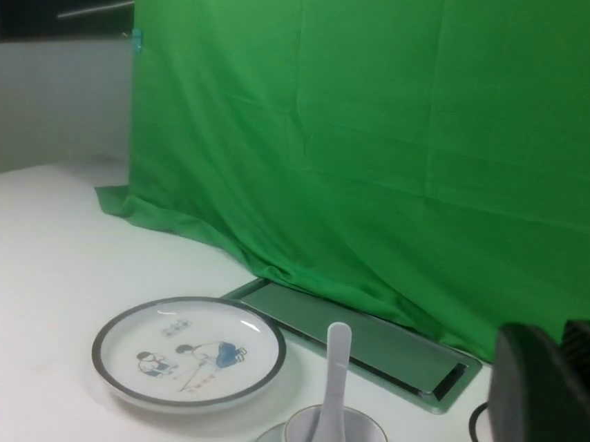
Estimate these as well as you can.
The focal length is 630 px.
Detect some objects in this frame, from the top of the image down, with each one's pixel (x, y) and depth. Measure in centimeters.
white plate: [188, 355]; 64.8 cm
white spoon: [340, 361]; 46.6 cm
green tray: [430, 375]; 66.9 cm

